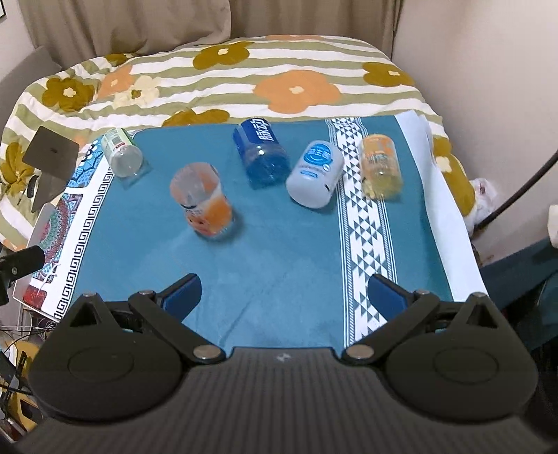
Report the point-to-point distance between point (130, 283) and point (105, 235). Measure in cm. Format: JSON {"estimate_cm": 10}
Point (105, 235) — depth? Measure in cm. Format: JSON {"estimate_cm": 34}
What's the range from the camera to point (268, 191)? Measure in cm. Format: JSON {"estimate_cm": 37}
How far are point (300, 437) and point (268, 191) from each other? Measure in cm. Format: JSON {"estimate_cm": 35}
What distance is point (399, 146) from the camera at? Measure in cm. Format: JSON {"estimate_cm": 42}
Which is further off, point (300, 437) or point (374, 171)? Format: JSON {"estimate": "point (374, 171)"}
What's the camera's distance to point (270, 255)? Measure in cm. Format: JSON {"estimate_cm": 32}
Is point (130, 283) at less than 20 centimeters from the camera? Format: JSON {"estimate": false}
